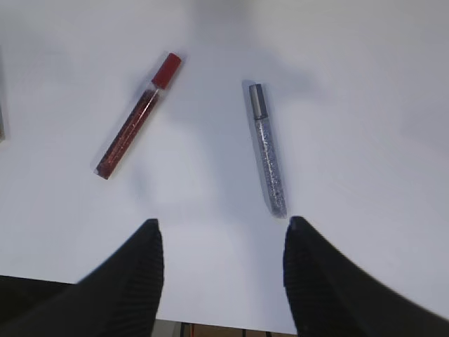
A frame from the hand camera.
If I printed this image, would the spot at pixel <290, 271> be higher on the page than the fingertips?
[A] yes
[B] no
[B] no
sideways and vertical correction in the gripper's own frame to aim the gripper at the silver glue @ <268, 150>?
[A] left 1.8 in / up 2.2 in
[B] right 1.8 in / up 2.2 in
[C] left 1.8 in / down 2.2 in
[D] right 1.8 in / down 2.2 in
[D] right 1.8 in / down 2.2 in
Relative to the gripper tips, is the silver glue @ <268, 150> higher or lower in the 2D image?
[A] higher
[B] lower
[A] higher
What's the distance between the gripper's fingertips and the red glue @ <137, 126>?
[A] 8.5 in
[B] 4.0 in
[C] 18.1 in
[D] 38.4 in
[A] 8.5 in
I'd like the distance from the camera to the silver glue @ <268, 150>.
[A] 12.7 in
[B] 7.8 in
[A] 12.7 in
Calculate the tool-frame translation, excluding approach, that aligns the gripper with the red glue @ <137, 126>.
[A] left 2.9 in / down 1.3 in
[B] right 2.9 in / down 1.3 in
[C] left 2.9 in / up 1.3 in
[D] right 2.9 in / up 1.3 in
[A] left 2.9 in / down 1.3 in
